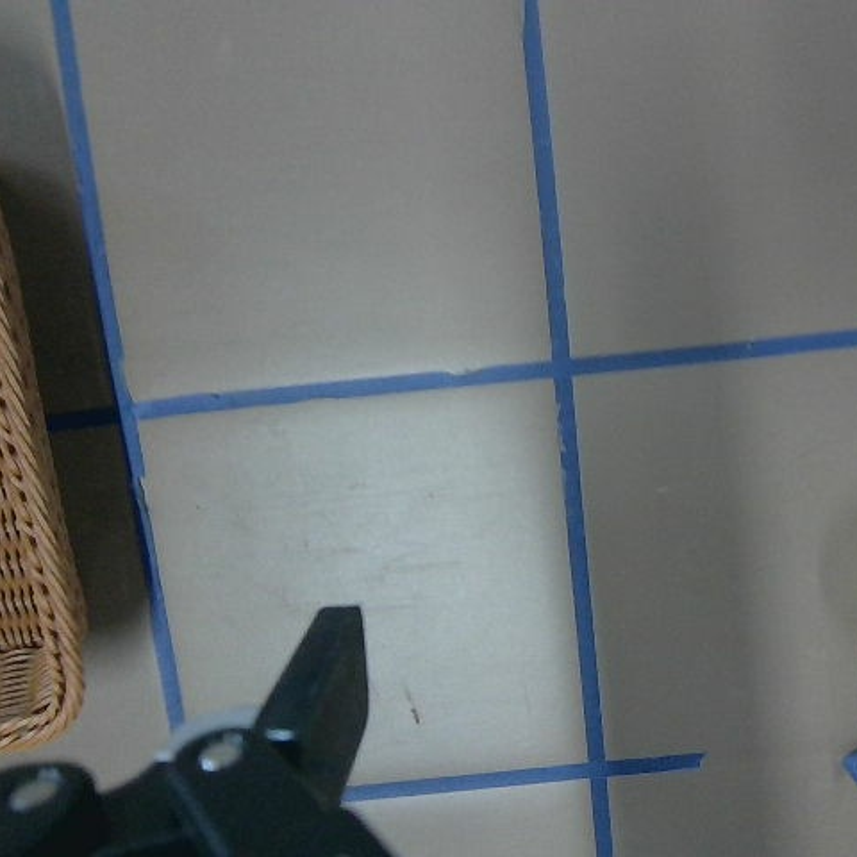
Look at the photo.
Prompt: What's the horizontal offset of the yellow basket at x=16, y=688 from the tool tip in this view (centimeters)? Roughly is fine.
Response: Left: 29 cm.

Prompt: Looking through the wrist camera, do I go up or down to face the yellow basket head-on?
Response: Down.

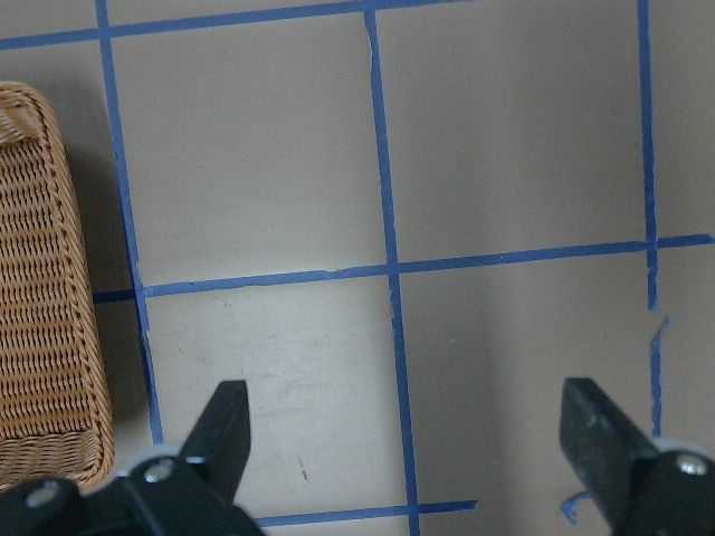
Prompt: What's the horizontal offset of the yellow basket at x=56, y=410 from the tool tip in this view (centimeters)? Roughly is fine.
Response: Left: 30 cm.

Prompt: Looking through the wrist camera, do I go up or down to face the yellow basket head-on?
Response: Down.

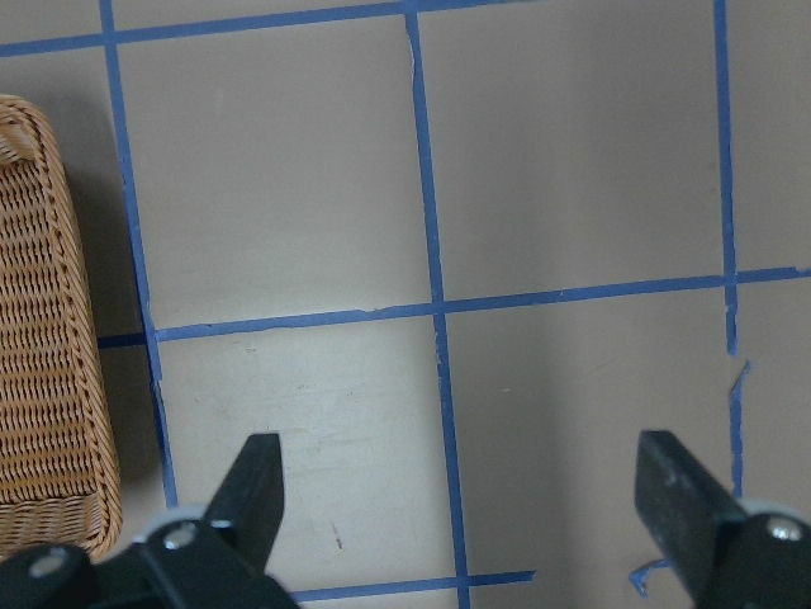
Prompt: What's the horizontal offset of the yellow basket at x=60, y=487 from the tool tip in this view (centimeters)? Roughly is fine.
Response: Left: 30 cm.

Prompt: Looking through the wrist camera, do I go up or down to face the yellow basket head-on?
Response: Down.

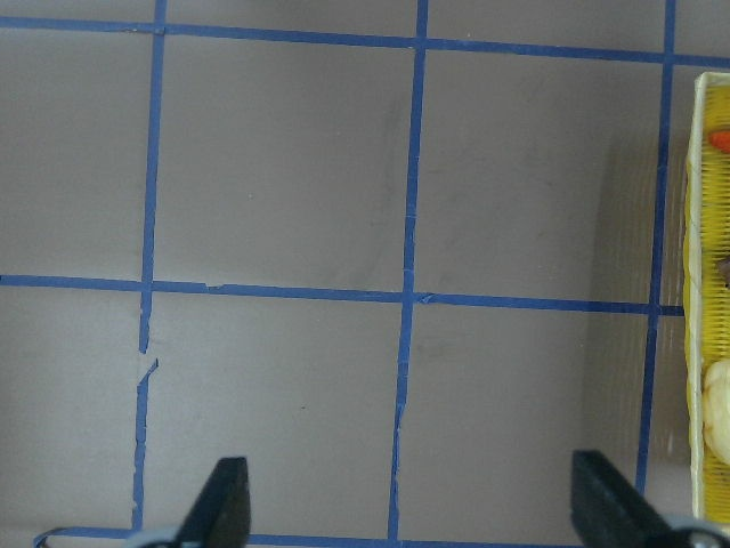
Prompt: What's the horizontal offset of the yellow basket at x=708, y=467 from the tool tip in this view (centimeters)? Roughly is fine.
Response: Right: 29 cm.

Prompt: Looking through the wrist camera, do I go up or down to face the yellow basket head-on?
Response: Down.

